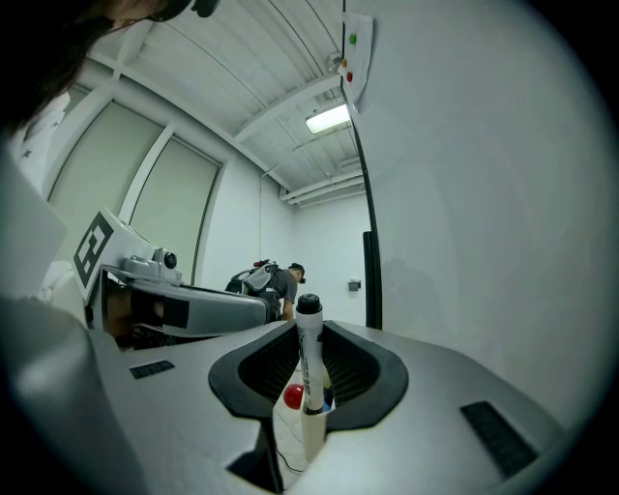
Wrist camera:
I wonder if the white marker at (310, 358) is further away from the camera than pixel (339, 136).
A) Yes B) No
B
